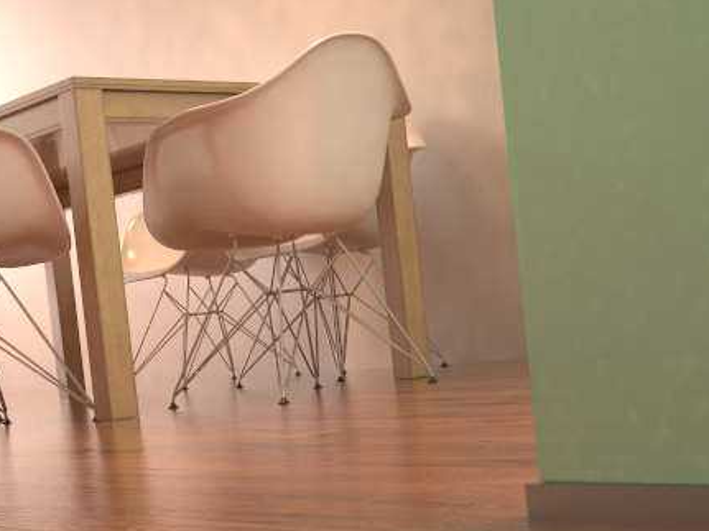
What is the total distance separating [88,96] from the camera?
11.4 ft

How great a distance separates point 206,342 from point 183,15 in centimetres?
137

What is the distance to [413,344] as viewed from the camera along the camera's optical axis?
3.74 m

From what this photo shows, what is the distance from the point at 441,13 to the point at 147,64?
73.9 inches

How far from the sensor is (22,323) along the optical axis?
296 inches

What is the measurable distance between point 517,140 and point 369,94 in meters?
2.49

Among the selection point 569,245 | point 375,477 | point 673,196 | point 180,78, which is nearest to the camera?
point 673,196

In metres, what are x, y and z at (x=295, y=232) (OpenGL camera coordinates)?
(-0.15, 0.08, -3.64)

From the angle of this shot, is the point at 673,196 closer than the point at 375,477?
Yes

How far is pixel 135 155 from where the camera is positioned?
4.78 m

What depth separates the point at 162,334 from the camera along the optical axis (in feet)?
21.3

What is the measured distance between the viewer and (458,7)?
4926 millimetres

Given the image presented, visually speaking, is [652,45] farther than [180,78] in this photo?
No

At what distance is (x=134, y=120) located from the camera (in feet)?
11.7

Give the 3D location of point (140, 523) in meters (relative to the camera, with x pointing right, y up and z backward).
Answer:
(-0.21, -0.25, -1.38)

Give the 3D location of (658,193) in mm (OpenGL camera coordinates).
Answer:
(219, 52, -1047)

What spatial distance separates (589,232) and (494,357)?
380cm

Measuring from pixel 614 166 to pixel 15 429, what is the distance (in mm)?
2664

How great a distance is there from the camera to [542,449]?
1149mm

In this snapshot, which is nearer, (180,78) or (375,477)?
(375,477)

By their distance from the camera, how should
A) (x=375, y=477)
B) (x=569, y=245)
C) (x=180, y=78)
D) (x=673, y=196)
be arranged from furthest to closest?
(x=180, y=78) → (x=375, y=477) → (x=569, y=245) → (x=673, y=196)

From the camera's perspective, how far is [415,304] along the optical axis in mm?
4069

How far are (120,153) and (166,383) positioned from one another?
1.66m
